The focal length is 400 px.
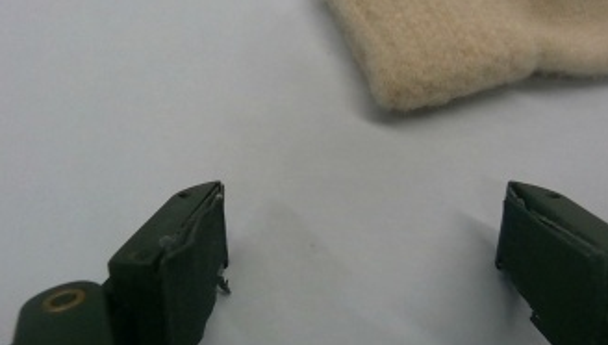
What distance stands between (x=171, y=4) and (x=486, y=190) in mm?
136

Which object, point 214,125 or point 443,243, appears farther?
point 214,125

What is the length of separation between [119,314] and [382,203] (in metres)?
0.073

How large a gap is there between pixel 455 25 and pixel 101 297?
4.71 inches

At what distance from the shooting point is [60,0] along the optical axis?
0.168 metres

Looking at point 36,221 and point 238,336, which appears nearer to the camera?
point 238,336

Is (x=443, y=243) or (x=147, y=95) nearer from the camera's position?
(x=443, y=243)

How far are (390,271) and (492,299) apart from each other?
0.087 ft

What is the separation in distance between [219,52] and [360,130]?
6.0cm

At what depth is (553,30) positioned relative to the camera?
12.8 cm

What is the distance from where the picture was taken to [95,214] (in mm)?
118

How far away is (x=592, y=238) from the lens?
0.062 metres

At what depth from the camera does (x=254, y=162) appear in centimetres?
12.3

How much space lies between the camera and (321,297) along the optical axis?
10.1cm

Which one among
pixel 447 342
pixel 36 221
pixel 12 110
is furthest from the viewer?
pixel 12 110

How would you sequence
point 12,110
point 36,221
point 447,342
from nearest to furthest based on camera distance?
point 447,342 → point 36,221 → point 12,110

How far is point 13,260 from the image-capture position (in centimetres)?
11.2

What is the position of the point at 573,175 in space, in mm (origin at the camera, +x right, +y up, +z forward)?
(80, -1, 115)

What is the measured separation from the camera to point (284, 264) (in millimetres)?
106

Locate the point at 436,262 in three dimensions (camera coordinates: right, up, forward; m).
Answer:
(0.035, -0.024, 0.104)

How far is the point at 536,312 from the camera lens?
0.244 feet

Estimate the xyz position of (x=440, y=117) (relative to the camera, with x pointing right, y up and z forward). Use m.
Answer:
(0.044, 0.018, 0.127)

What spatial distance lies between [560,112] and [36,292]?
6.38 inches
